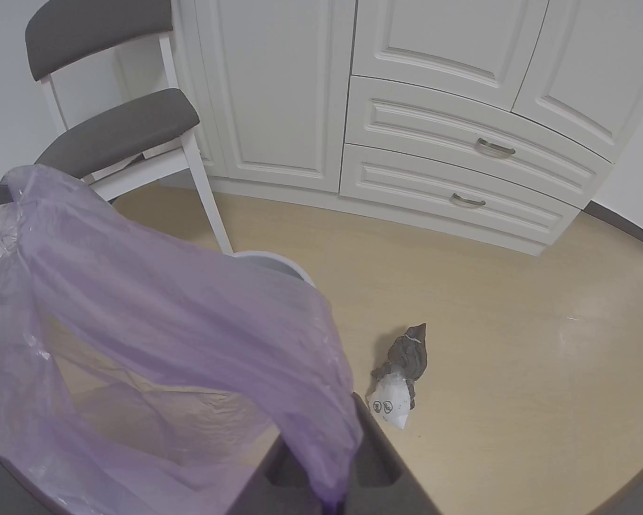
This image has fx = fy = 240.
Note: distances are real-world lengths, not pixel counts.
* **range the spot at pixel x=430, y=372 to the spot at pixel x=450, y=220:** 49 cm
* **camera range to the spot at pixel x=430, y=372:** 51 cm
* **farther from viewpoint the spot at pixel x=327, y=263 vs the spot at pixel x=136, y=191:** The spot at pixel x=136, y=191
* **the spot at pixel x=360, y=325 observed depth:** 58 cm
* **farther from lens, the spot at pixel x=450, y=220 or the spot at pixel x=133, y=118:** The spot at pixel x=450, y=220
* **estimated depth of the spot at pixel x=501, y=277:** 69 cm
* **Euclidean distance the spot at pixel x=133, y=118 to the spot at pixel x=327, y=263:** 59 cm
